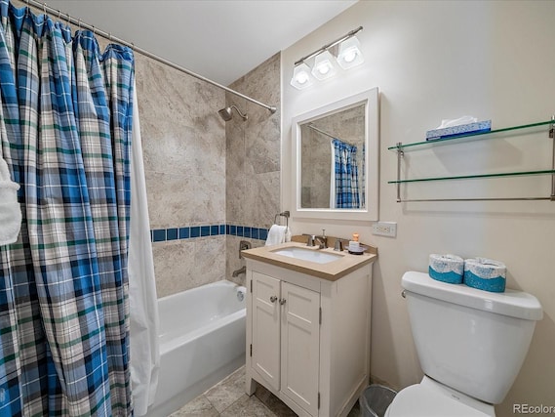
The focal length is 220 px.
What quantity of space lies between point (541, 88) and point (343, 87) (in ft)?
2.85

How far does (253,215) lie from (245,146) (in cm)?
66

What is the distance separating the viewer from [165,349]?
4.00 ft

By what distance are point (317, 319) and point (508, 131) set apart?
3.79ft

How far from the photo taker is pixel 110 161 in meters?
0.86

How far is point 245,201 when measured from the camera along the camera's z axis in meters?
2.15

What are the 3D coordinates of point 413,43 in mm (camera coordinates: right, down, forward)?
(712, -878, 1234)

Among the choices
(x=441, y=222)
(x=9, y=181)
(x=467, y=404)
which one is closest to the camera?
(x=9, y=181)

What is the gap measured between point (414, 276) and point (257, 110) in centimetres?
172

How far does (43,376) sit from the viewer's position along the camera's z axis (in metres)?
0.74

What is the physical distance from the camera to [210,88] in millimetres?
2170

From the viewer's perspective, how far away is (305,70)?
157 cm

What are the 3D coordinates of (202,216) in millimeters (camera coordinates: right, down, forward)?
(-755, 77, 2146)

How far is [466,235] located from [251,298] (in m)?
1.15

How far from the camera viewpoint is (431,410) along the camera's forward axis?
2.70 ft

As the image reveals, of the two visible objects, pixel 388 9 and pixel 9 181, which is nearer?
pixel 9 181

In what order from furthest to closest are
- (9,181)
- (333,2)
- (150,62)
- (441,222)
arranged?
(150,62)
(333,2)
(441,222)
(9,181)

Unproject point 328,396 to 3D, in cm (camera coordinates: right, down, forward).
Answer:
(22, 86, 103)

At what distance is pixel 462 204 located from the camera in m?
1.11

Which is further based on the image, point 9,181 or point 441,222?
point 441,222

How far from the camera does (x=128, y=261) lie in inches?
37.1

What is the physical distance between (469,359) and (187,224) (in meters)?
2.00

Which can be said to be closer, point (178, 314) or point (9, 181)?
point (9, 181)
